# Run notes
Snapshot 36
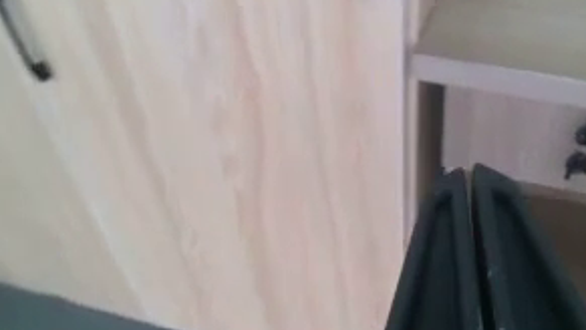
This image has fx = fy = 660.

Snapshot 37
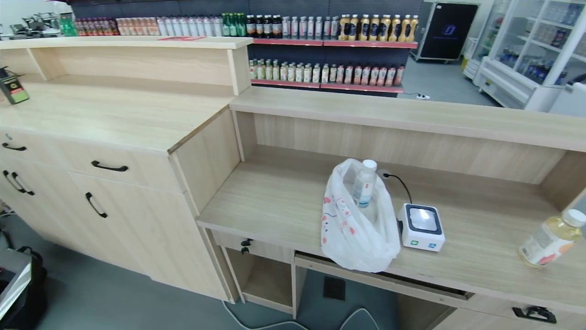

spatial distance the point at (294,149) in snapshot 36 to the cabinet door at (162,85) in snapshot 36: 15.9 cm
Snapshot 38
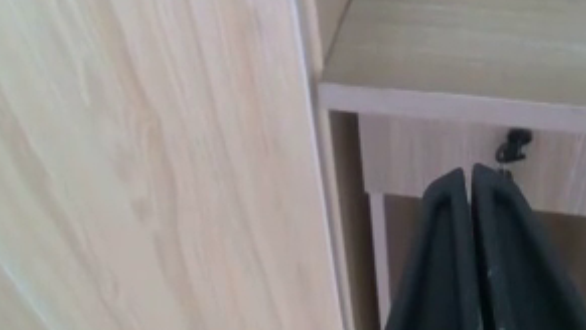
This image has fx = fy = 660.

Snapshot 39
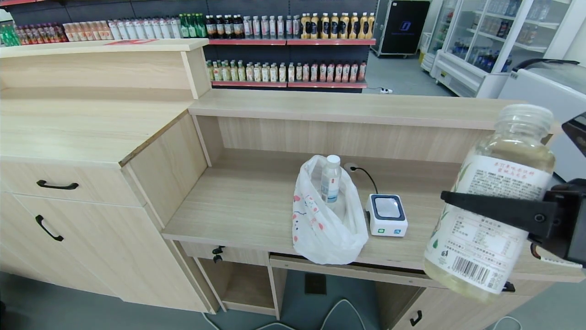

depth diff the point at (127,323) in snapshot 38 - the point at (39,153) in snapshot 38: 21.4 cm
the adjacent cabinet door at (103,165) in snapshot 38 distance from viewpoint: 74.0 cm
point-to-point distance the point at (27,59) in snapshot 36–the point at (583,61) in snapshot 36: 58.6 cm
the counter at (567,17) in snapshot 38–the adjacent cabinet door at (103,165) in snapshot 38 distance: 50.3 cm
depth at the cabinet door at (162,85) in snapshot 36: 75.8 cm
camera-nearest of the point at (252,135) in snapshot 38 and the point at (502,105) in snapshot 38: The point at (502,105) in snapshot 38
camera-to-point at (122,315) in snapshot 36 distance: 117.7 cm
